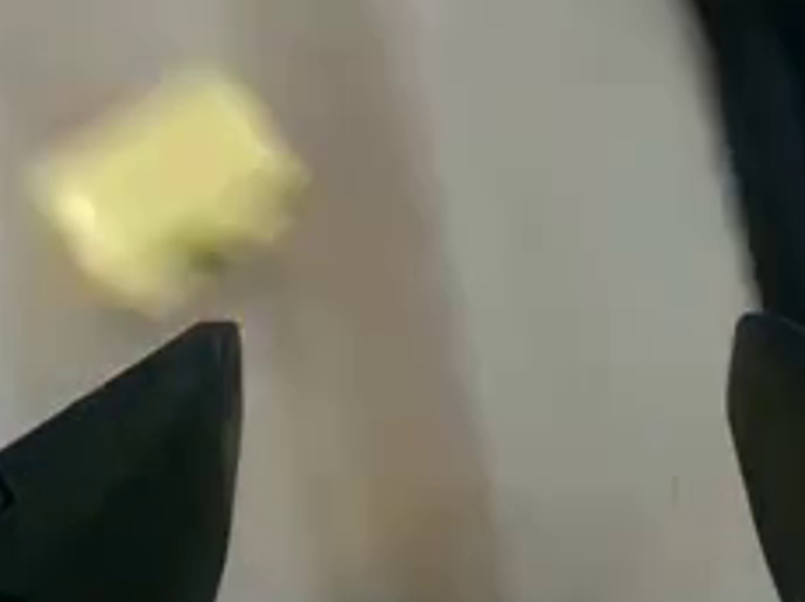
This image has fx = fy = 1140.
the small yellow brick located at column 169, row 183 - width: 33 mm
